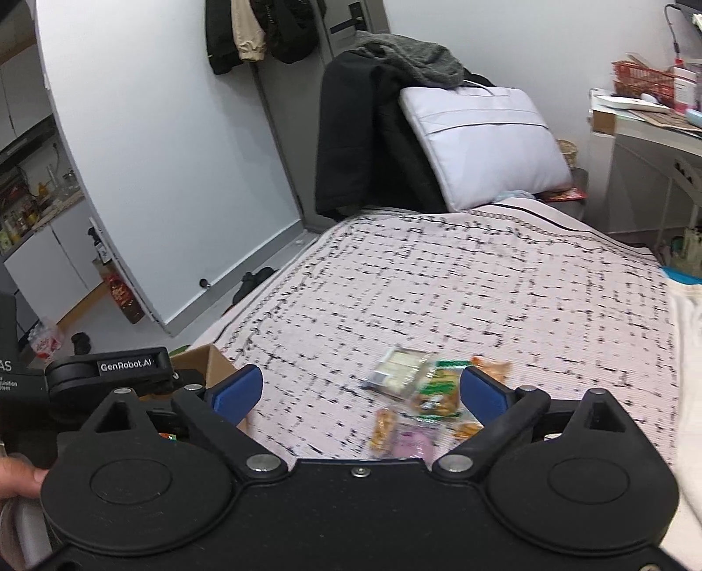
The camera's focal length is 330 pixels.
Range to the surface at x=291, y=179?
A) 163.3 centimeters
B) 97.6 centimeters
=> A) 163.3 centimeters
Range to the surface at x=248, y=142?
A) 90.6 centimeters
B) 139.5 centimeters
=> B) 139.5 centimeters
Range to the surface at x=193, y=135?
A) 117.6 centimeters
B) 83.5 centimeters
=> A) 117.6 centimeters
